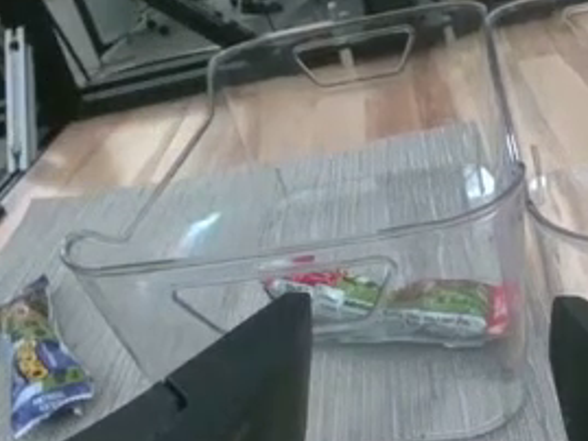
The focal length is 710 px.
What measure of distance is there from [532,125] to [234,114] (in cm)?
29.4

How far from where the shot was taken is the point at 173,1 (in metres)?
0.730

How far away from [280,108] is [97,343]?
1.070ft

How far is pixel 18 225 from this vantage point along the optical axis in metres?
0.582

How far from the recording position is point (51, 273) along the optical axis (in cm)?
49.7

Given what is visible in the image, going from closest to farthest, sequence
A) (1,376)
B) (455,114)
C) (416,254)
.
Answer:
(416,254) → (1,376) → (455,114)

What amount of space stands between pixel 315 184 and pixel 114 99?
35.3 centimetres

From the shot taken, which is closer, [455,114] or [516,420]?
[516,420]

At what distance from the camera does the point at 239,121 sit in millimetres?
661

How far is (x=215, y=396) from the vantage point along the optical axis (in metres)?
0.073

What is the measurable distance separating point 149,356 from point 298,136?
34.1 cm

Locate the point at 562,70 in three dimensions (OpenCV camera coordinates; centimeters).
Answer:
(22.4, -12.4, 56.8)

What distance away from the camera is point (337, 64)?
73.5cm

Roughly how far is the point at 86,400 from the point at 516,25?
0.545 metres

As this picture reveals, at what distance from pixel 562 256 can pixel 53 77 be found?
585 mm

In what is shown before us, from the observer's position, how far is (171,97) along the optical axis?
30.34 inches

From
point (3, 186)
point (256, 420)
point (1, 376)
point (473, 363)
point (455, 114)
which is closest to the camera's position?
point (256, 420)

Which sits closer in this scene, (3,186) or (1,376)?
(1,376)

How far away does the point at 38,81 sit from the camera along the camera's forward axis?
756mm

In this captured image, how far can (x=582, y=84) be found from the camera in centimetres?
53.9

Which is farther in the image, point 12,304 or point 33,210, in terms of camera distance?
point 33,210

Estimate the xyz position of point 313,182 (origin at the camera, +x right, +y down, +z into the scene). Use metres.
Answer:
(0.015, -0.028, 0.515)

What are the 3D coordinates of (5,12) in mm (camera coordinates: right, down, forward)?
(-282, -206, 723)
